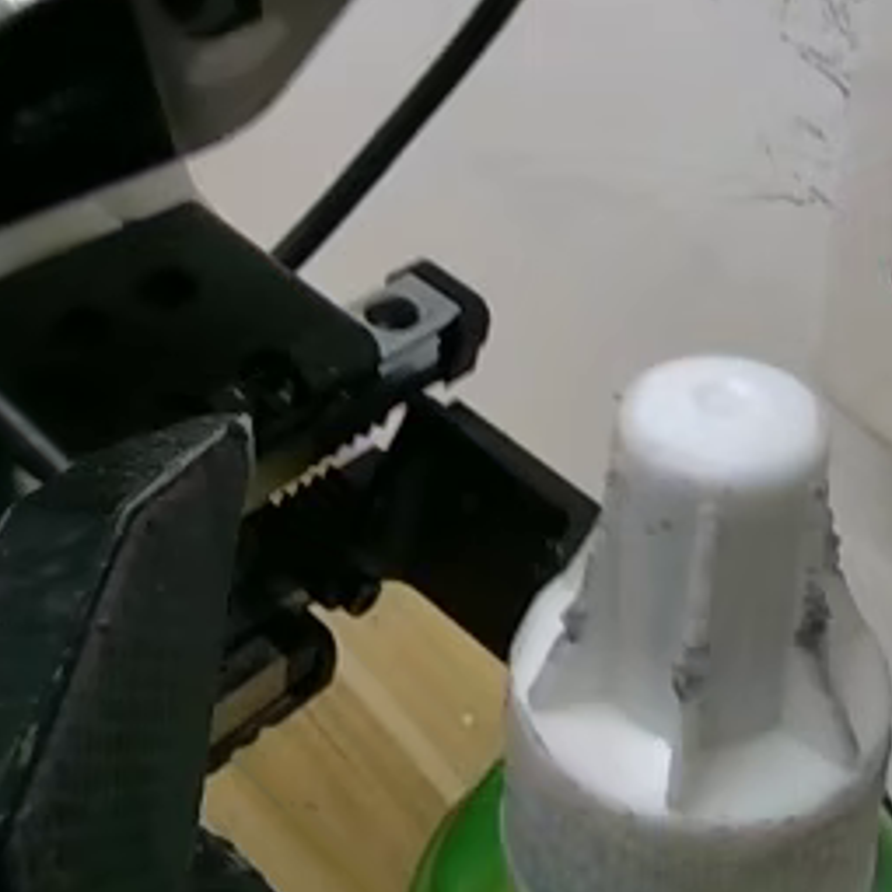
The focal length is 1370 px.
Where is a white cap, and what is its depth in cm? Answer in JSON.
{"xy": [697, 676], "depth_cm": 8.9}
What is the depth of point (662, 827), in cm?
9.0
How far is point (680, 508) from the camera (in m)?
0.08
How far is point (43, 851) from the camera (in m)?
0.06
